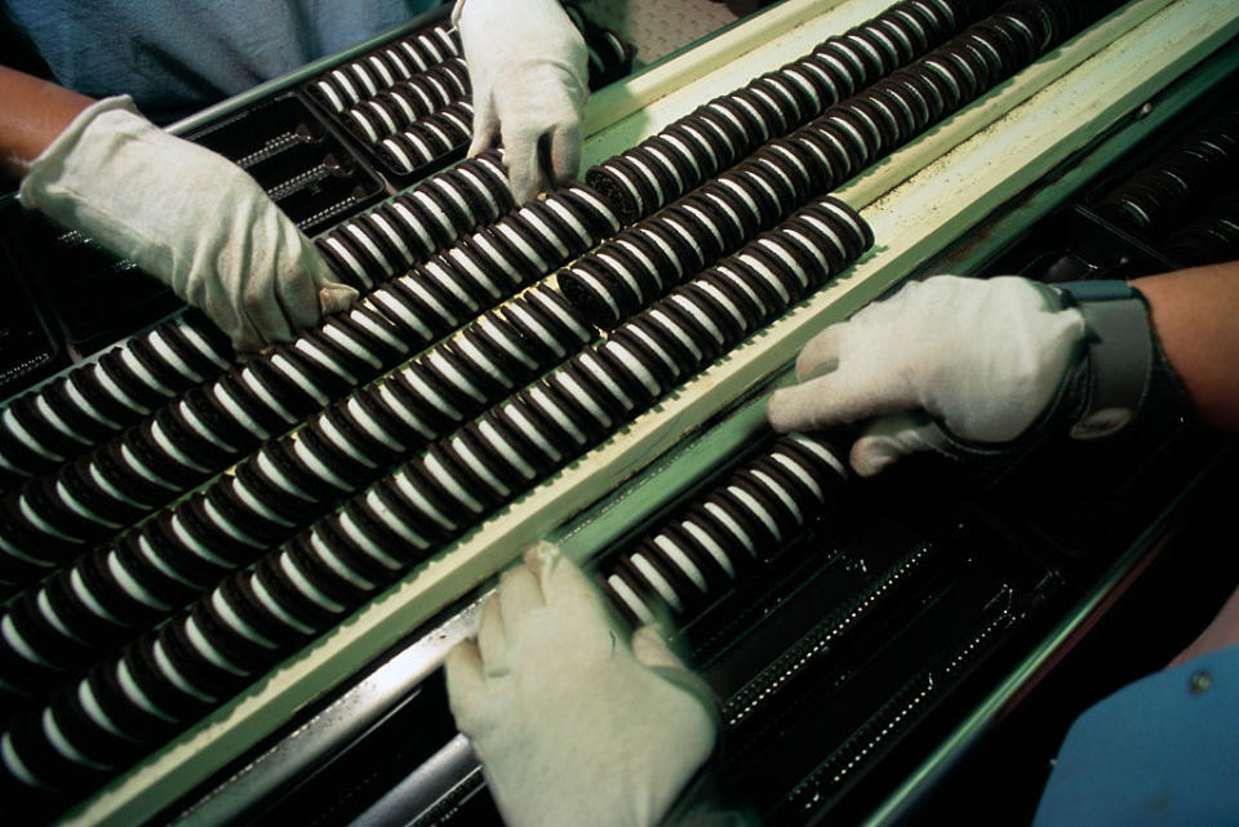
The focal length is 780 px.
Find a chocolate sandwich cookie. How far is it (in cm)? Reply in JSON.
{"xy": [120, 706], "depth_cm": 35.8}
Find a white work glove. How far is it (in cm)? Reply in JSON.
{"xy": [185, 223], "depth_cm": 43.0}
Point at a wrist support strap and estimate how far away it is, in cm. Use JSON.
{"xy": [1111, 354], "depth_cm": 37.8}
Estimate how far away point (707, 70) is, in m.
0.601
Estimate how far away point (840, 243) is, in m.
0.473
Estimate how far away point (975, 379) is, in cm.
37.6
